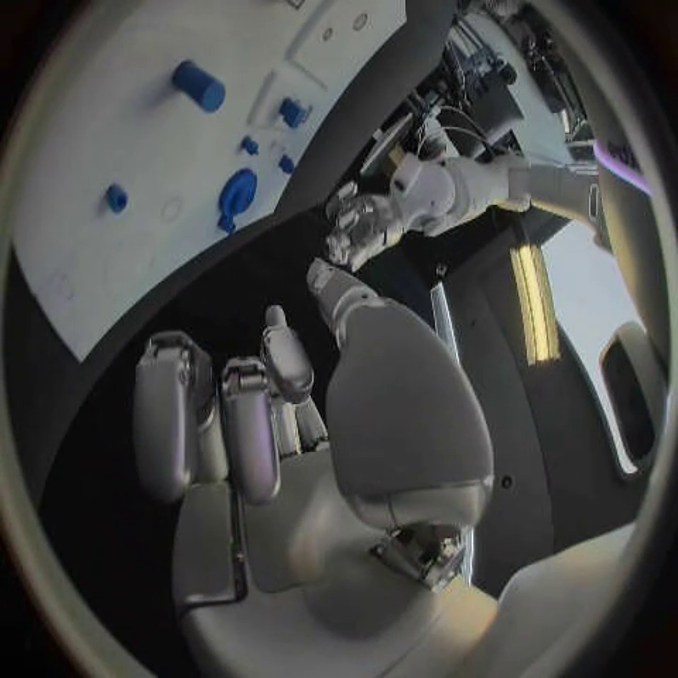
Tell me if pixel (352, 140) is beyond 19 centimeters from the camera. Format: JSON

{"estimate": true}

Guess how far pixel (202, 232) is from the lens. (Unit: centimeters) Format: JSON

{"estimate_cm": 20.3}

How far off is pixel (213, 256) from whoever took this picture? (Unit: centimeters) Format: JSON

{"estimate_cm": 28.6}

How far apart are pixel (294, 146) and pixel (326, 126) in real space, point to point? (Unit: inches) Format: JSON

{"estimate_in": 3.3}

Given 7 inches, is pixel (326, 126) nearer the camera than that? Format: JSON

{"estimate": false}

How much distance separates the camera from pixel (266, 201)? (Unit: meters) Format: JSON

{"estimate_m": 0.306}

